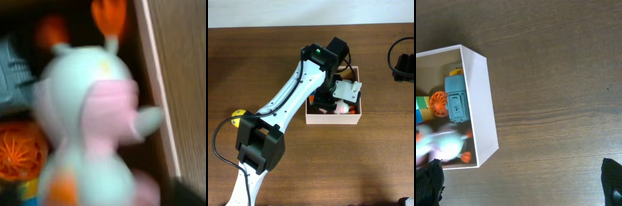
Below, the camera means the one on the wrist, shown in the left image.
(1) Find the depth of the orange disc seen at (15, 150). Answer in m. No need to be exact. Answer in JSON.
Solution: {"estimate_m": 0.18}
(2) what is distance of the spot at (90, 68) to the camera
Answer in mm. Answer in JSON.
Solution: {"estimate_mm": 117}
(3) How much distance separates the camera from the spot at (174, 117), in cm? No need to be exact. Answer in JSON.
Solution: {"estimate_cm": 21}
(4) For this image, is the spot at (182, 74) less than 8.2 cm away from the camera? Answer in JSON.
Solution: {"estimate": false}
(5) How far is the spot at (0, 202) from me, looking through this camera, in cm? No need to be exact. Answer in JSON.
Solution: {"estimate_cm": 7}
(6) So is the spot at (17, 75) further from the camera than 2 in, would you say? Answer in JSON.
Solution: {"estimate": true}
